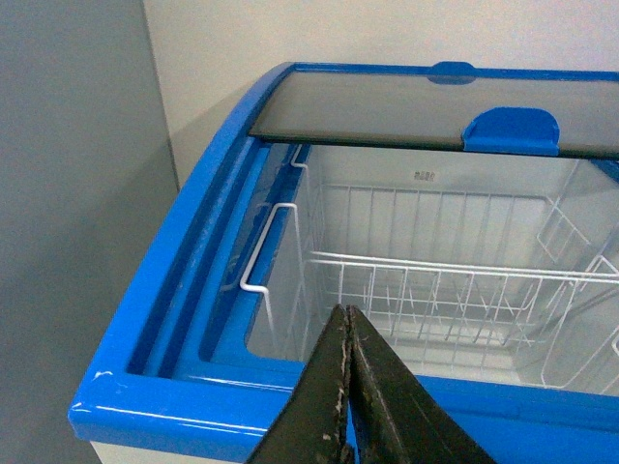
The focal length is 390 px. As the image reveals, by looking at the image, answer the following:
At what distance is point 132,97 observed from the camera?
608mm

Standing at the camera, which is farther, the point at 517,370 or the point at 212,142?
the point at 517,370

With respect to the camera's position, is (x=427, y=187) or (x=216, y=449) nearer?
(x=216, y=449)

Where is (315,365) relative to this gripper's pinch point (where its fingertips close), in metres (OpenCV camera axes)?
(-0.008, 0.003, -0.027)

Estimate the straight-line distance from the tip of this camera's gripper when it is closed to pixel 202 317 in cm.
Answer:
16.4

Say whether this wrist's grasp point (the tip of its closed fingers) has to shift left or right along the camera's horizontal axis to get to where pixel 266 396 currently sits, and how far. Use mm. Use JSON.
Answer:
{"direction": "left", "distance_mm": 29}

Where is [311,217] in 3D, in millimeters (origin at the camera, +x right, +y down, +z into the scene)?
(4, -29, 544)

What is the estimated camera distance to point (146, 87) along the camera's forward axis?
2.110 feet

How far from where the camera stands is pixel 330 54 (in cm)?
62.6

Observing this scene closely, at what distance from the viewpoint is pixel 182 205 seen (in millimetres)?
286

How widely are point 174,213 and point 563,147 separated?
0.351m

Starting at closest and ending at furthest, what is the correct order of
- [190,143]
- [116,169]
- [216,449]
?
[216,449]
[116,169]
[190,143]

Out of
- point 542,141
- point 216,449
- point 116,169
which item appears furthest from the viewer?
point 116,169

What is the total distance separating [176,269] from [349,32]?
0.519 m

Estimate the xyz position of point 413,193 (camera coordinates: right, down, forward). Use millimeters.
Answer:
(181, -76, 670)

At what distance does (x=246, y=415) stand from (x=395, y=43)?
1.981ft

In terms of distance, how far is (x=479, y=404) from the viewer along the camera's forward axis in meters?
0.197

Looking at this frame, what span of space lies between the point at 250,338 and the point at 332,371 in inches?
7.88

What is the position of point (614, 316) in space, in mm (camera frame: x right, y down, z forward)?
(371, 96, 464)

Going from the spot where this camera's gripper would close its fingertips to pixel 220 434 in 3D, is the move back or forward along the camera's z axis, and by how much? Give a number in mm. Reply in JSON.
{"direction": "forward", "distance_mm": 74}

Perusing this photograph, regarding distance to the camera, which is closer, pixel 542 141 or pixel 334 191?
pixel 542 141

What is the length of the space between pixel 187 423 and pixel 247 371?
0.048 meters

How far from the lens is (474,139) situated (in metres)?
0.357

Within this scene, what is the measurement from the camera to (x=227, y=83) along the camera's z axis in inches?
26.23

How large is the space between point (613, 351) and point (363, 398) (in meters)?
0.525

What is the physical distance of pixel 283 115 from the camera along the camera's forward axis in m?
0.428

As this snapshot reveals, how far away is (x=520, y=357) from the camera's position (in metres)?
0.625
